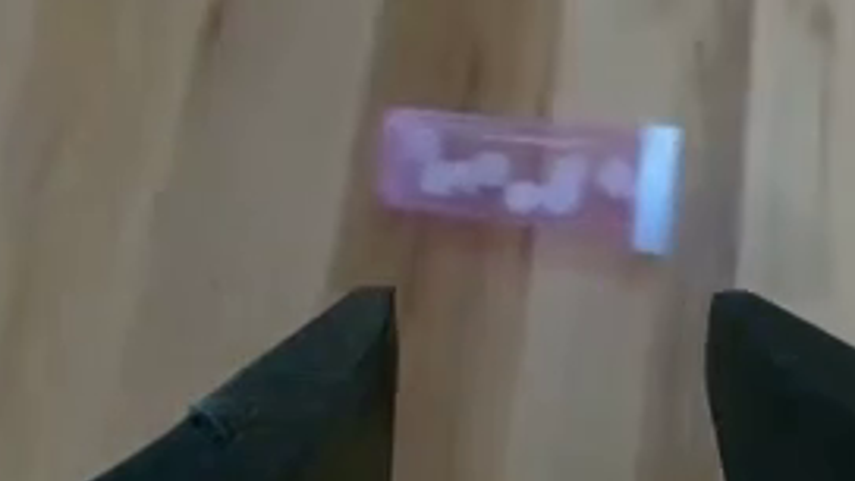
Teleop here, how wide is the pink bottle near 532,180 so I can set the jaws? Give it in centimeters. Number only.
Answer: 2.4
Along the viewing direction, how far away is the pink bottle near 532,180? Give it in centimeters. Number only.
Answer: 22.5
